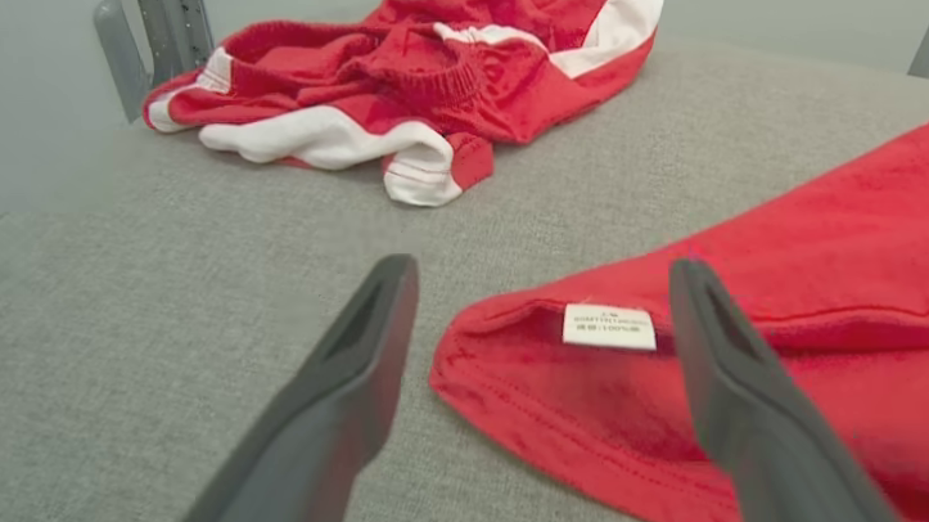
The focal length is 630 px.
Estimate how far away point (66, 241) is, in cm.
26.3
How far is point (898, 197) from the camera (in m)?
0.254
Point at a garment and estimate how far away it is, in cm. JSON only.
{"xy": [476, 62], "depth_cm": 31.9}
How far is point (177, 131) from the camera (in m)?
0.330
